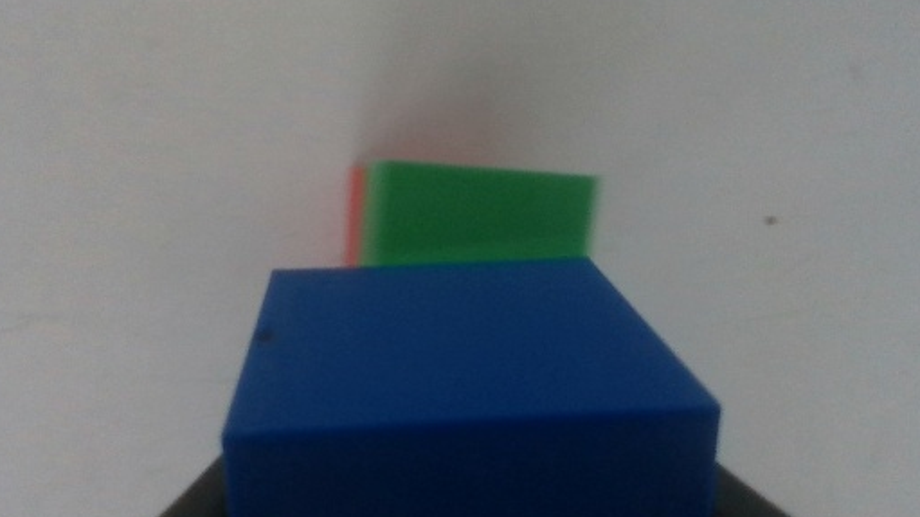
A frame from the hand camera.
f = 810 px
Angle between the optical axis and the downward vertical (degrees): 14
